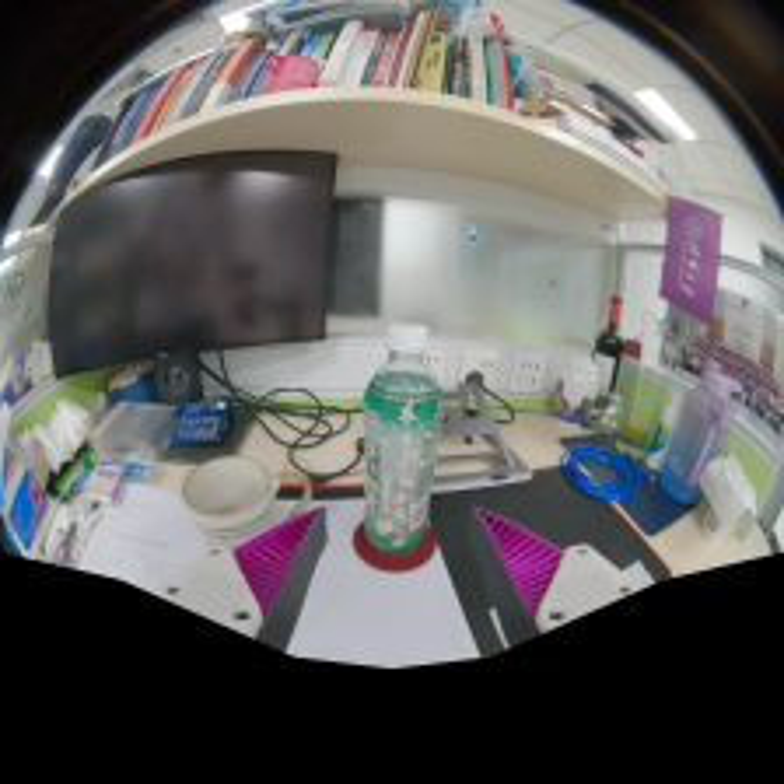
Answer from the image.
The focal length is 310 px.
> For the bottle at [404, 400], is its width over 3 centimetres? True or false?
True.
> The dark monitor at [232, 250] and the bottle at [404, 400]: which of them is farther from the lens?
The dark monitor is the farther one.
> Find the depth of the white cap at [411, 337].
Its depth is about 208 millimetres.
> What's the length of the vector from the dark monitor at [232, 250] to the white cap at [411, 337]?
It's about 339 millimetres.
